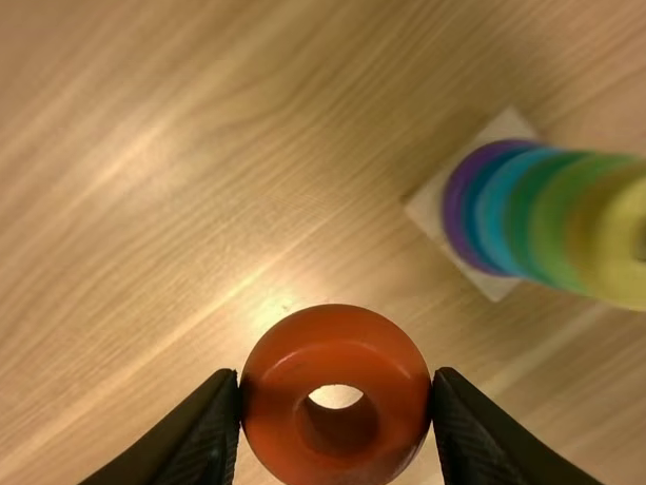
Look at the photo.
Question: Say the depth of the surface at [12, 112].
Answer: Roughly 25 centimetres from the viewpoint.

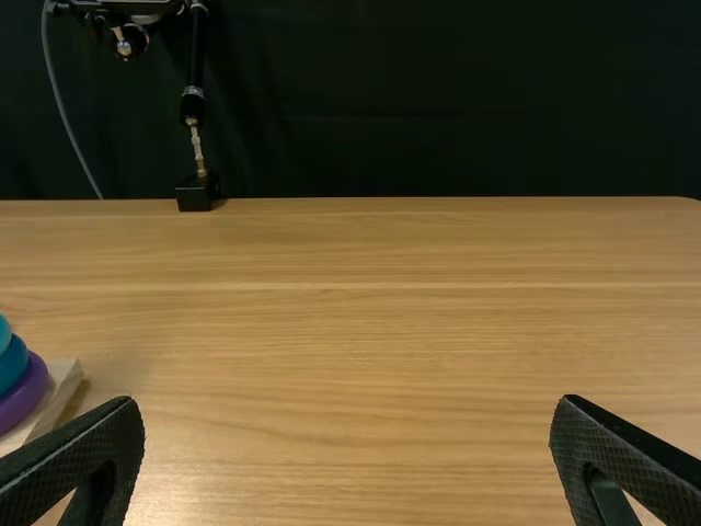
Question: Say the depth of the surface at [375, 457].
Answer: Roughly 26 centimetres from the viewpoint.

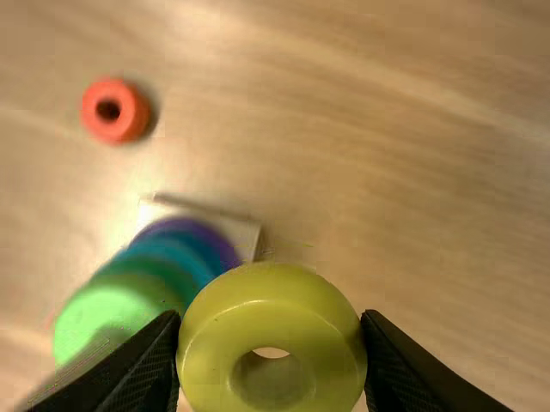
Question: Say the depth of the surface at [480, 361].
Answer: Roughly 24 centimetres from the viewpoint.

